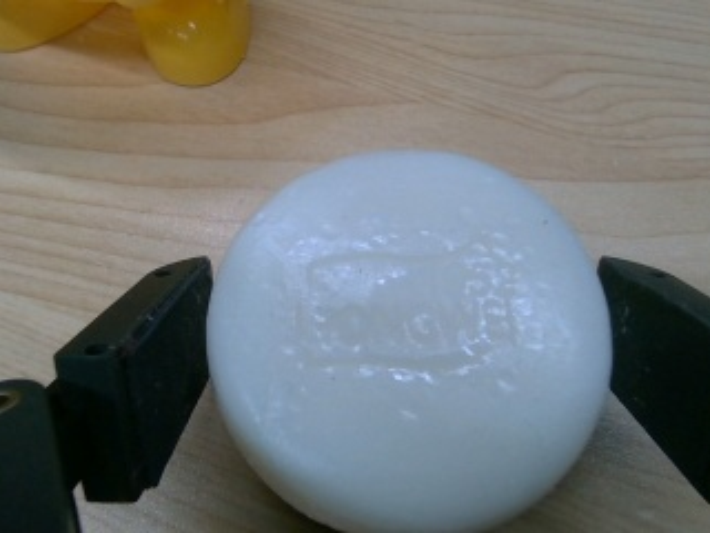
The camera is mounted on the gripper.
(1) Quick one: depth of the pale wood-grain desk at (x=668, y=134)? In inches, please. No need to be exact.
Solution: 5 inches
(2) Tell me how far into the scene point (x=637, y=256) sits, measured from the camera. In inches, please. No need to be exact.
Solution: 5 inches
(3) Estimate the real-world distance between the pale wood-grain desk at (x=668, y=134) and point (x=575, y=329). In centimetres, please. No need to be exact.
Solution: 10 centimetres
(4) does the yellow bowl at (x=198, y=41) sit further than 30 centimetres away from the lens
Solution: no
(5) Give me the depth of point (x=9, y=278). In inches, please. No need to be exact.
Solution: 5 inches
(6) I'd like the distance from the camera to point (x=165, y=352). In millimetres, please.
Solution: 72 millimetres
